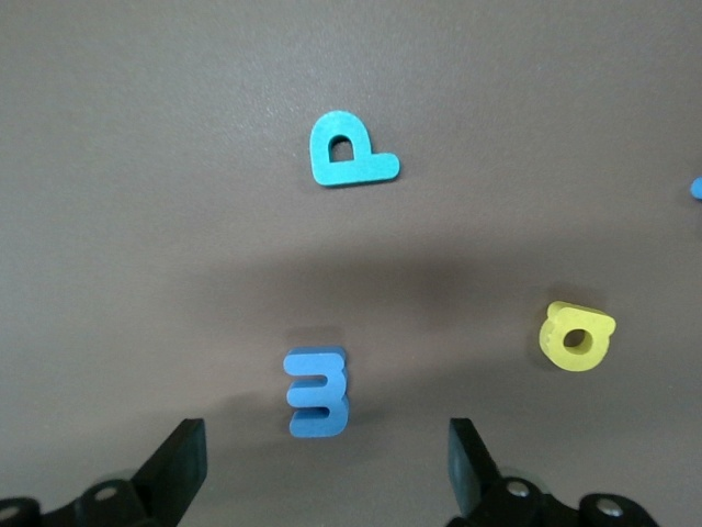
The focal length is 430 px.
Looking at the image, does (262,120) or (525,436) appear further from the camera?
(525,436)

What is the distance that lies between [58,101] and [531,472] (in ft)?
0.789

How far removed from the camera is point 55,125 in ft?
0.516

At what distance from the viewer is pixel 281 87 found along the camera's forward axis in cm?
15.4

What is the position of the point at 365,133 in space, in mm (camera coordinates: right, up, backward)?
(4, 48, -151)

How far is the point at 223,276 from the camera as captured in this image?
0.550 ft

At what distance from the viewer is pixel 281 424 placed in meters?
0.179

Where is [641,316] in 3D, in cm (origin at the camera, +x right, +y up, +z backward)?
(11.5, -1.9, -16.9)

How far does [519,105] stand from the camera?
0.155 metres

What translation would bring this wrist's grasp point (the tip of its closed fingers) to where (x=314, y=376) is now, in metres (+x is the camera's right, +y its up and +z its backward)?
(-0.006, 0.018, -0.012)

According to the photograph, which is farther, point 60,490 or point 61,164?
point 60,490

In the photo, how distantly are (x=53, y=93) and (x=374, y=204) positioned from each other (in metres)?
0.125

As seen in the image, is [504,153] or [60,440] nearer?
[504,153]

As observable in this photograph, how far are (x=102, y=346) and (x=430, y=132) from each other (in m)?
0.156

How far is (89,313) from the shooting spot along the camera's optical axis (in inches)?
6.72

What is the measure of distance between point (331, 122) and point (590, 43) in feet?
0.317

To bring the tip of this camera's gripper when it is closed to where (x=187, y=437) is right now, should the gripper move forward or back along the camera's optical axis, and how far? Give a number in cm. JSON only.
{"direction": "back", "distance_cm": 3.0}

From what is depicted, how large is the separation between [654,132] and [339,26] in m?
0.122

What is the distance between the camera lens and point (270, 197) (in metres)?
0.162

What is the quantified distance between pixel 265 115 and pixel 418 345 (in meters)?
0.106

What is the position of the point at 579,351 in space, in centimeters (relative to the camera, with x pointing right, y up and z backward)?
(9.0, -3.3, -16.9)

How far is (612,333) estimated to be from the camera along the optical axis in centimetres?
17.1

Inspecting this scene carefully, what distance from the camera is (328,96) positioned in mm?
155

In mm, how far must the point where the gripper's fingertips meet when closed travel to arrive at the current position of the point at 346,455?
26

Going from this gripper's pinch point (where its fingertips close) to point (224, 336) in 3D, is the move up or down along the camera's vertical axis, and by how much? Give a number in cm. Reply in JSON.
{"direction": "up", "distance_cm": 3.5}
